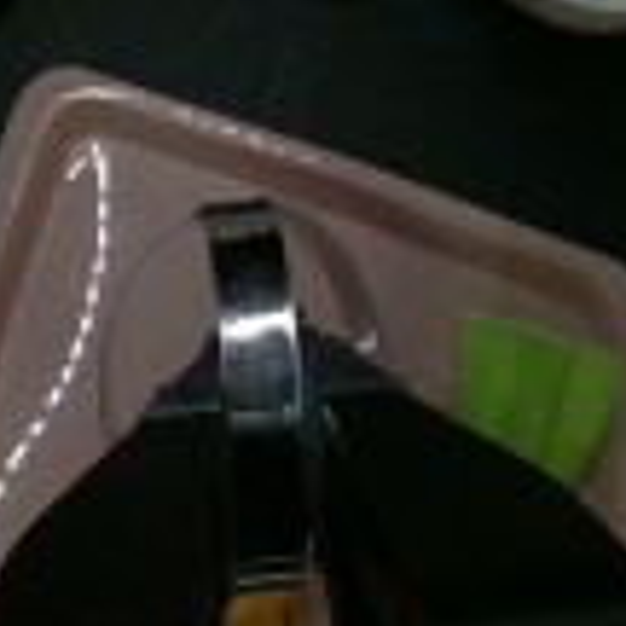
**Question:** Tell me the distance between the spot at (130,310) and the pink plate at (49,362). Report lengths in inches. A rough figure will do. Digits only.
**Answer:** 1

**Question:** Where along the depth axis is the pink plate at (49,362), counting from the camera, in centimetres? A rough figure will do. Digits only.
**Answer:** 29

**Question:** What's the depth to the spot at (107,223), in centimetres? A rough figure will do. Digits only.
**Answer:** 31

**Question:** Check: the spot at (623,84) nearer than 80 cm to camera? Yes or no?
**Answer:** Yes.

